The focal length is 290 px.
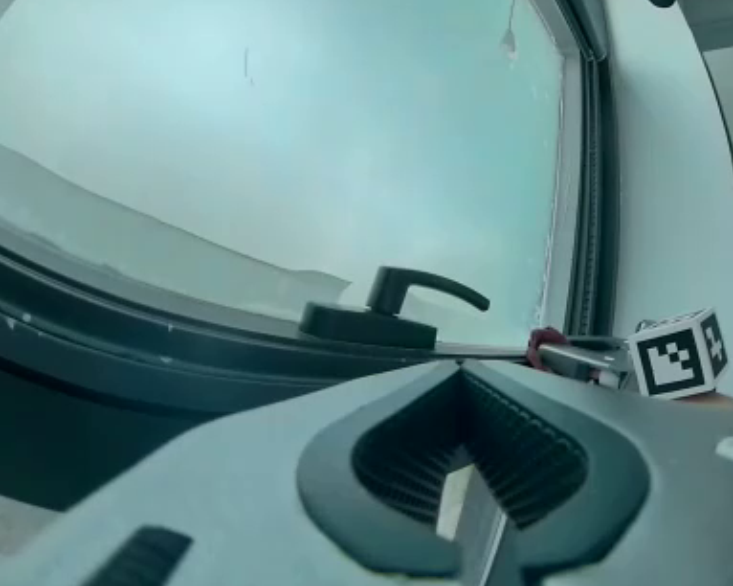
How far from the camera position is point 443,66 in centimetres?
26.1

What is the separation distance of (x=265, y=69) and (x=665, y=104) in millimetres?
798

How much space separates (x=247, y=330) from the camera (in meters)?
0.16

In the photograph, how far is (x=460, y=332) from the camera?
13.28 inches

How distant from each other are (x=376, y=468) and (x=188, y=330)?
10.5 centimetres

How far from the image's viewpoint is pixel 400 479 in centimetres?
8.7

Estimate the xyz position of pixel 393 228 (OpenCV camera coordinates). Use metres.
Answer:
(0.023, -0.058, 0.262)

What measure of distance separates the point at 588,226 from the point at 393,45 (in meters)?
0.46

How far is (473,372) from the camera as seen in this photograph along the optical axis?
0.10 meters

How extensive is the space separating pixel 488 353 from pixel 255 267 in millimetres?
251

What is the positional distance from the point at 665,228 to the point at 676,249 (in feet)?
0.16

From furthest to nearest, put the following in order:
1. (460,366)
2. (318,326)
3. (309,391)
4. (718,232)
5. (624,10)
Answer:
1. (624,10)
2. (718,232)
3. (318,326)
4. (309,391)
5. (460,366)

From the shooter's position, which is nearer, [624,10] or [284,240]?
[284,240]

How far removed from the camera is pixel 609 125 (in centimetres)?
41.7

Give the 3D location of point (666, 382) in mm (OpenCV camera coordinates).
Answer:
(240, 95, 164)

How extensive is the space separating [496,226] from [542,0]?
0.57 m

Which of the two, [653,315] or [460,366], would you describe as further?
[653,315]

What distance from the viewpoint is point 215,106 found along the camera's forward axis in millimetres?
167

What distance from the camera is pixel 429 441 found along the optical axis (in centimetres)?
9.8

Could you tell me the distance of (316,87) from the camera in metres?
0.20

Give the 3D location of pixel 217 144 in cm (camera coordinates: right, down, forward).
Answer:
(-10.3, -9.0, 17.4)

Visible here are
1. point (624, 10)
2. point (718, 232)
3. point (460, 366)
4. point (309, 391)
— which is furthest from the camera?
point (624, 10)

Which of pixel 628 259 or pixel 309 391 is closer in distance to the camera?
pixel 309 391
